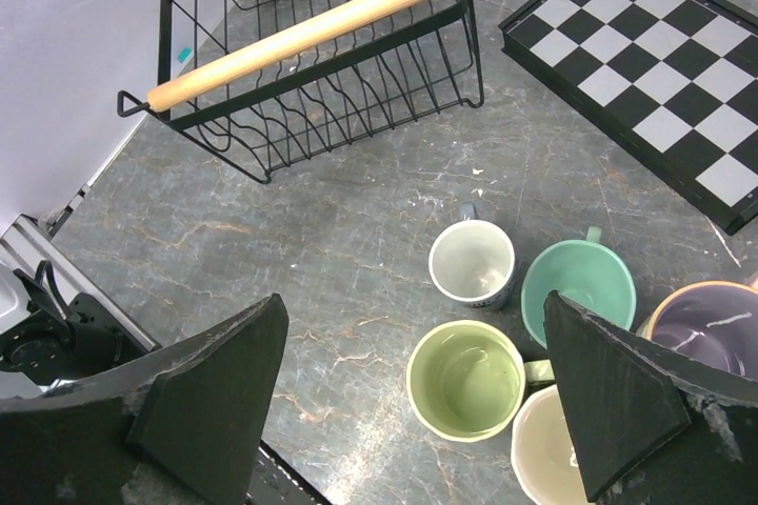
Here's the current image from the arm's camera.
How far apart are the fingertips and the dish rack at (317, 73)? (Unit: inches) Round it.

12 in

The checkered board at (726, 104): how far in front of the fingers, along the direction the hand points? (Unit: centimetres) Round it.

27 cm

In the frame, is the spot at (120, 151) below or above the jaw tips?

above

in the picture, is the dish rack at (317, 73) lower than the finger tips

no

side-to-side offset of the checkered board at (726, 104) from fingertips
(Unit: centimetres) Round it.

right 27 cm

